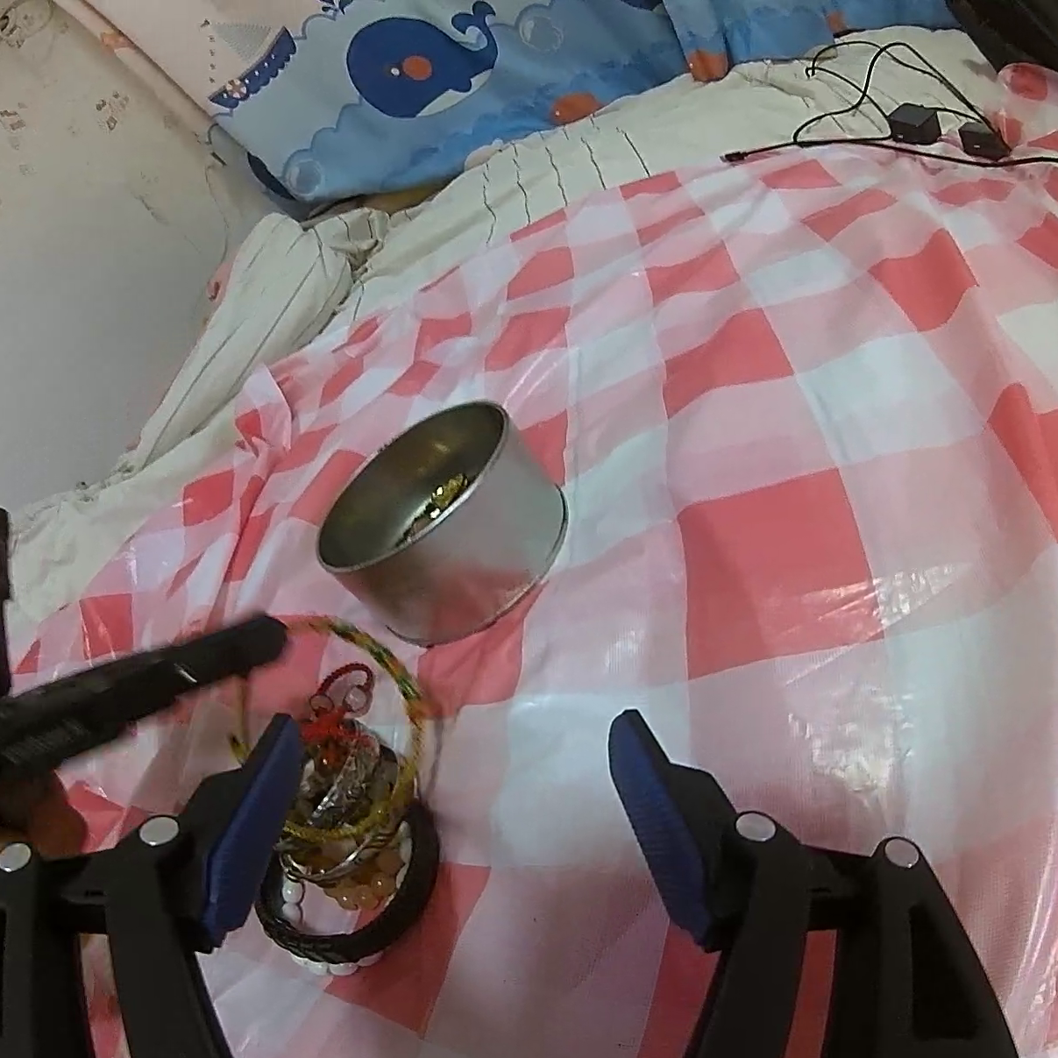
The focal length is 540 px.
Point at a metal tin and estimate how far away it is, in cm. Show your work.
Location: (436, 583)
Opposite edges: (367, 605), (527, 450)
Size in pixels = √((527 − 367)² + (605 − 450)²) = 223 px
True size ≈ 8.4 cm
Distance from the camera = focal length × true size / size in pixels = 540 × 8.4 / 223 = 20.3 cm
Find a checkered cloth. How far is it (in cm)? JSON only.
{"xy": [836, 405], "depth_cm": 13.8}
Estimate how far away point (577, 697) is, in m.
0.154
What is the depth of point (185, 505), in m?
0.469
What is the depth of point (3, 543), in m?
0.170
